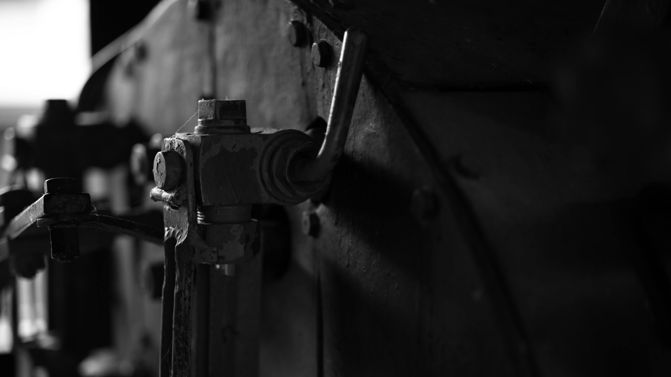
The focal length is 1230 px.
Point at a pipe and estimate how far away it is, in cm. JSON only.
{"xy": [337, 109], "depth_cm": 81.3}
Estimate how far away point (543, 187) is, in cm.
77.9
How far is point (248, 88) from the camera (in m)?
1.000
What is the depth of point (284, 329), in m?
0.984
